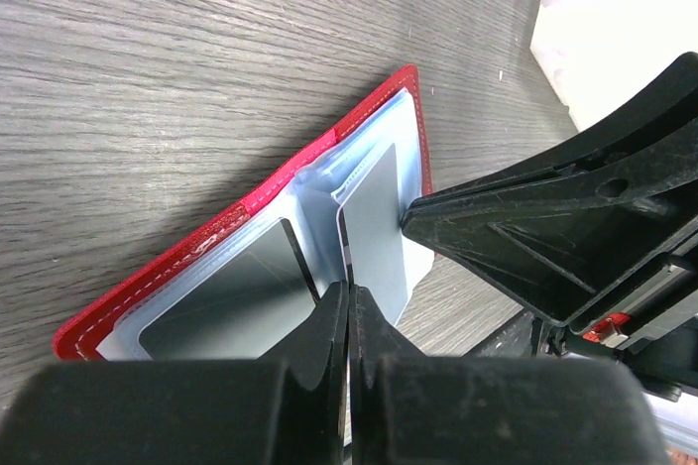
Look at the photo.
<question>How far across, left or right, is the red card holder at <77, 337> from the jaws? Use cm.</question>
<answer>Probably 6.4 cm to the left.</answer>
